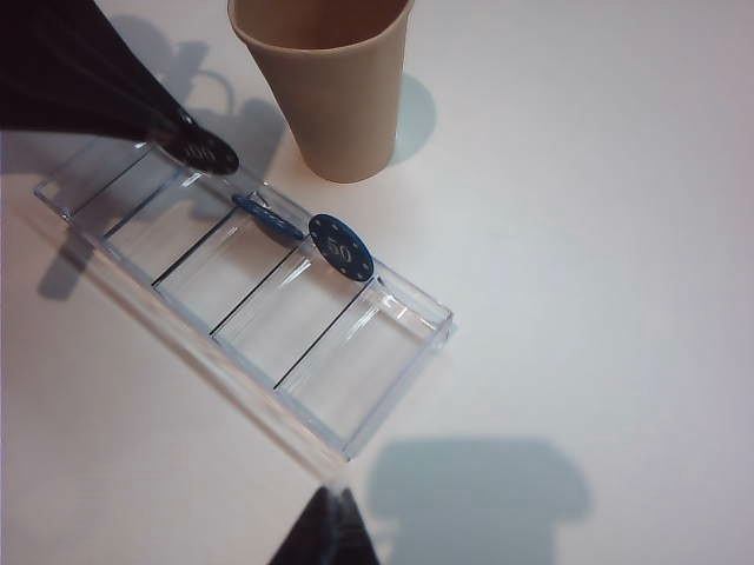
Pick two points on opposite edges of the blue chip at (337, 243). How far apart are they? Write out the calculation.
Real size ≈ 3.7 cm
Endpoints: (312, 218), (371, 277)
Apparent size = √((371 − 312)² + (277 − 218)²) = 83 px
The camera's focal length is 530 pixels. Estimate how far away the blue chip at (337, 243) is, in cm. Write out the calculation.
Depth = focal length × real size / apparent size = 530 × 3.7 / 83 = 23.6 cm
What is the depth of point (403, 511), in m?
0.22
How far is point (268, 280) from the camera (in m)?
0.27
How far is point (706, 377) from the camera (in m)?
0.23
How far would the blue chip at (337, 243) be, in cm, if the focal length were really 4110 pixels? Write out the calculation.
Depth = focal length × real size / apparent size = 4110 × 3.7 / 83 = 183.2 cm
